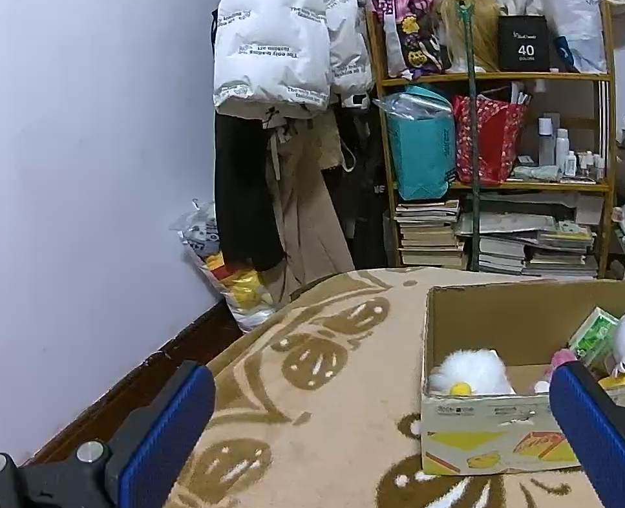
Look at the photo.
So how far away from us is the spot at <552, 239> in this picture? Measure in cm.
About 104.1 centimeters
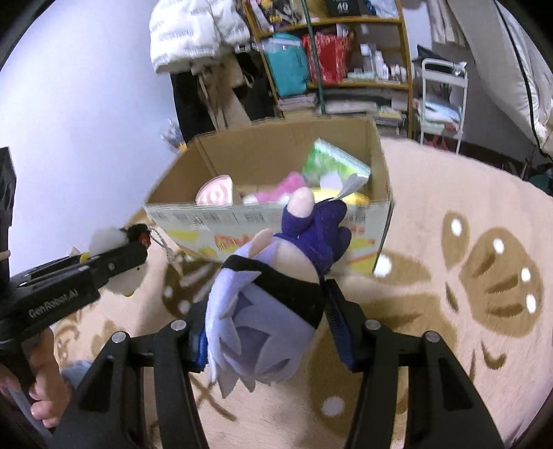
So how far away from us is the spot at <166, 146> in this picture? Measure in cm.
About 109.0 centimeters
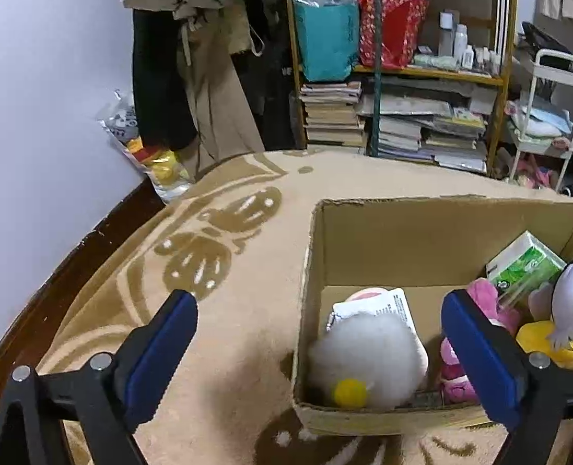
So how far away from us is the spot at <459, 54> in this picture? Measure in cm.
About 79.7 centimeters
